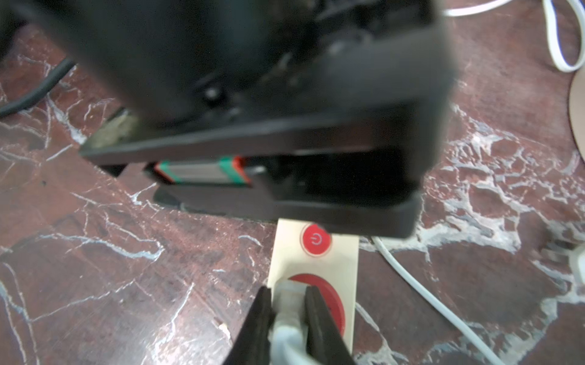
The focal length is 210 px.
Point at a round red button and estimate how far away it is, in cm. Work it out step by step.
Location: (315, 238)
Opposite edges: (303, 231), (327, 250)
Size in pixels = sqrt((327 - 303)^2 + (250 - 231)^2) = 31 px
Actual size ≈ 1.7 cm
Distance from the camera = focal length * actual size / size in pixels = 210 * 1.7 / 31 = 11.5 cm
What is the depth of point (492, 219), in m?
0.144
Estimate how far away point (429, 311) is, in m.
0.129
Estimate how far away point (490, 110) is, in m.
0.167
